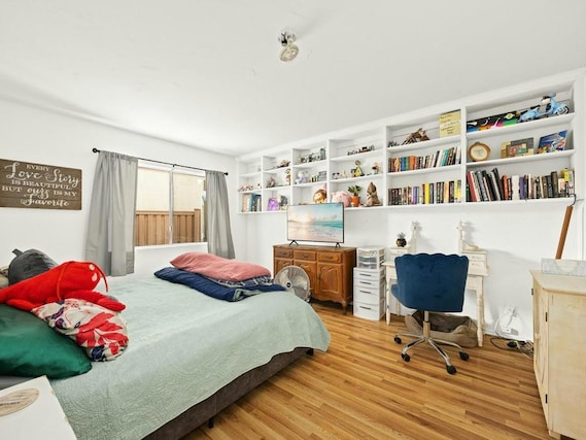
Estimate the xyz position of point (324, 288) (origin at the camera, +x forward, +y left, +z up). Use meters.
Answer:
(3.52, -0.42, -0.92)

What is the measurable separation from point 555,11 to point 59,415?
3.00m

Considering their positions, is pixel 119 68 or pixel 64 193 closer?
pixel 119 68

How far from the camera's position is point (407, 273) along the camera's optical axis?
7.62 ft

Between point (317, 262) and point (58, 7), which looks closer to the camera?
point (58, 7)

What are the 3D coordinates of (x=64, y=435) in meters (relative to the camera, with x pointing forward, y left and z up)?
(0.57, 0.53, -0.50)

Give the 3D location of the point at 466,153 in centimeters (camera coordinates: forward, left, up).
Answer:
(278, -178, 69)

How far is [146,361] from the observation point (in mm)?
1177

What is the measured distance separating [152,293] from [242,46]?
208cm

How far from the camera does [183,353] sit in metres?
1.30

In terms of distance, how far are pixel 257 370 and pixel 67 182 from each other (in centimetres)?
302

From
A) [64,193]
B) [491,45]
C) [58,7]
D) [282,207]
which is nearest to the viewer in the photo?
[58,7]

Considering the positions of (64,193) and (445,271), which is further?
(64,193)

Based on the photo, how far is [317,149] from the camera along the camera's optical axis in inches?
165

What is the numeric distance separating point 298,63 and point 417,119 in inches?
67.9

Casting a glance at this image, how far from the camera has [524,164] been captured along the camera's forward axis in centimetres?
269

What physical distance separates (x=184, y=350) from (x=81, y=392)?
0.44 metres

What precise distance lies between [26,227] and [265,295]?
8.92 ft

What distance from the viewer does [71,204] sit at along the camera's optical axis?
9.54ft

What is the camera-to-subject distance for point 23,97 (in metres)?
2.42

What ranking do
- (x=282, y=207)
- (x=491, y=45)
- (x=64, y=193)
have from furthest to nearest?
1. (x=282, y=207)
2. (x=64, y=193)
3. (x=491, y=45)

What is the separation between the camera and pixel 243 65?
2041 mm

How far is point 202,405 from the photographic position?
1.40 metres
